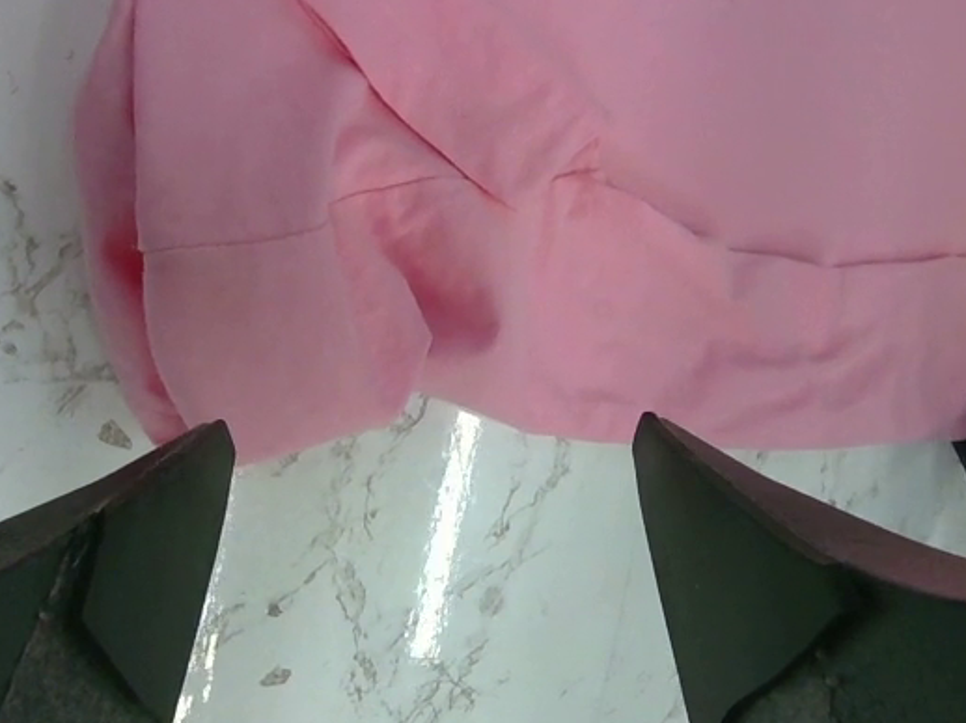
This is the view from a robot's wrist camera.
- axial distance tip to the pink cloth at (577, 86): 19 cm
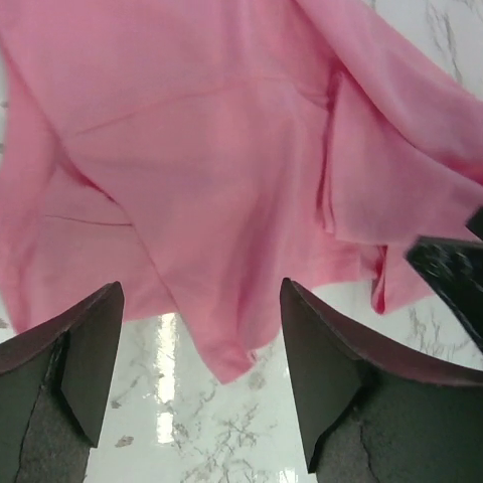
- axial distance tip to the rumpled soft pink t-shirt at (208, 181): 10 cm
